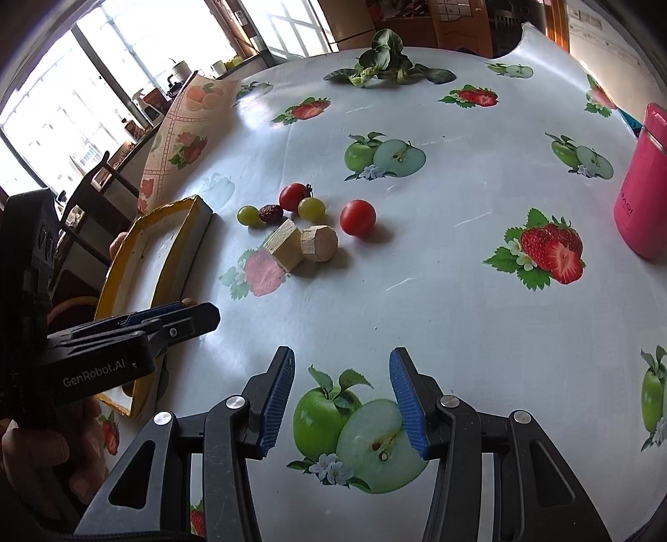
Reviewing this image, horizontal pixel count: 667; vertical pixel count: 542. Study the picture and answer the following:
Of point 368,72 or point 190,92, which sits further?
point 190,92

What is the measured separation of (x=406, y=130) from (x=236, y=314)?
0.913ft

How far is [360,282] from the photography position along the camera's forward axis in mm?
197

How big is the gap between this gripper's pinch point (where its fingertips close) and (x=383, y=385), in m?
0.042

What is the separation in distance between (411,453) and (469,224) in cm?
17.3

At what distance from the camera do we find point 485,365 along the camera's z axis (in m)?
0.133

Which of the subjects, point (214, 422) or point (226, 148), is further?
point (226, 148)

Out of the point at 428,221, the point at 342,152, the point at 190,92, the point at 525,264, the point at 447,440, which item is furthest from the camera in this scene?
the point at 190,92

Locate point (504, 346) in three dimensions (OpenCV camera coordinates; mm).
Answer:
(102, 37, 133)

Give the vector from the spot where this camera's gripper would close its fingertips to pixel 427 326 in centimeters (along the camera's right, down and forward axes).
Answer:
(5.5, -1.1, 3.1)

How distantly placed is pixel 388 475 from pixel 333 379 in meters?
0.074

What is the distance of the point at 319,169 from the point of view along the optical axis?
276mm

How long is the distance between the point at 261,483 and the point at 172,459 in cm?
12.7

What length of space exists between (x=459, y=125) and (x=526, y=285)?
0.709 feet

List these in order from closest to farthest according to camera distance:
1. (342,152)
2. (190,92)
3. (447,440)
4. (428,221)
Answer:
(447,440), (428,221), (342,152), (190,92)

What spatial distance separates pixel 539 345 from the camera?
0.404ft

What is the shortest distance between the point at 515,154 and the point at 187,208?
0.431 m

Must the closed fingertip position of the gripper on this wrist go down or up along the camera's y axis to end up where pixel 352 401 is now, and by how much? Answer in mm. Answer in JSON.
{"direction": "down", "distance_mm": 36}

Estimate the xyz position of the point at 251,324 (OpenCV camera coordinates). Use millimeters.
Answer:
(-78, 33, 213)

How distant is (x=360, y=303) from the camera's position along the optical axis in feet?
0.614

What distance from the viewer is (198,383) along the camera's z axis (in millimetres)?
201

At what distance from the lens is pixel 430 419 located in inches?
2.77

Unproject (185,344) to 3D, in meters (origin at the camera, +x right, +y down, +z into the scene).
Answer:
(-0.163, 0.060, 0.230)

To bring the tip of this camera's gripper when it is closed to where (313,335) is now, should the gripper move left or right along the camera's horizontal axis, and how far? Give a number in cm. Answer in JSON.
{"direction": "left", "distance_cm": 2.1}

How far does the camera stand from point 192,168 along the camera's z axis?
0.385 metres

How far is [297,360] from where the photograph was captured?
0.181 metres
